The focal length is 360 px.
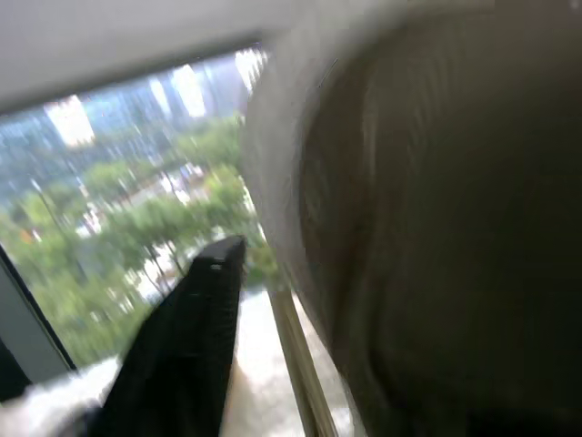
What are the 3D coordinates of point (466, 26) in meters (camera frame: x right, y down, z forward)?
(0.040, -0.044, 0.082)

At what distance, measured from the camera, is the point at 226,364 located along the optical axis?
73 mm

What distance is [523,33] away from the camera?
0.250 ft

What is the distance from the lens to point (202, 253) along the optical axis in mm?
90

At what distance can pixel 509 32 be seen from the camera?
0.08 m

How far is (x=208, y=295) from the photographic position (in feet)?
0.25

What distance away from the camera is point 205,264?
0.08 metres

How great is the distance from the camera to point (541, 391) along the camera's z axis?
2.41 inches

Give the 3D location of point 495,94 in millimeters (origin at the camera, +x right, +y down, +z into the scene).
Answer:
(43, -27, 77)

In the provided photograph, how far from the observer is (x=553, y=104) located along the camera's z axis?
73mm

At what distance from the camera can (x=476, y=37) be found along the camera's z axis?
0.08m

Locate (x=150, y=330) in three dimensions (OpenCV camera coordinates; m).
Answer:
(-0.027, 0.022, 0.068)
